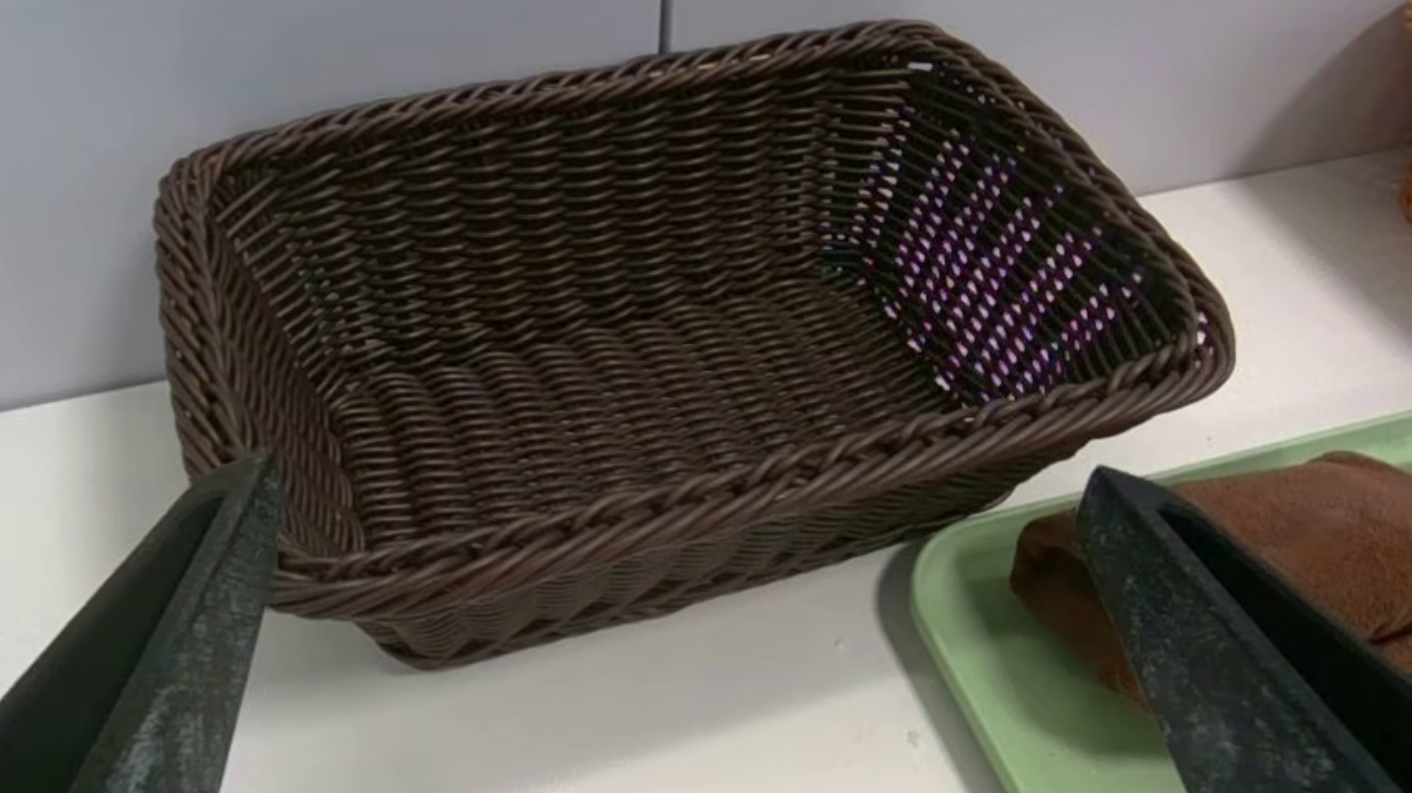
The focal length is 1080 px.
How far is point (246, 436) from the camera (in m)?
0.288
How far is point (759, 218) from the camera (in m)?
0.433
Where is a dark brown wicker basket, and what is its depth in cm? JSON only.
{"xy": [679, 334], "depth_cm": 43.5}
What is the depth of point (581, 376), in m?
0.421
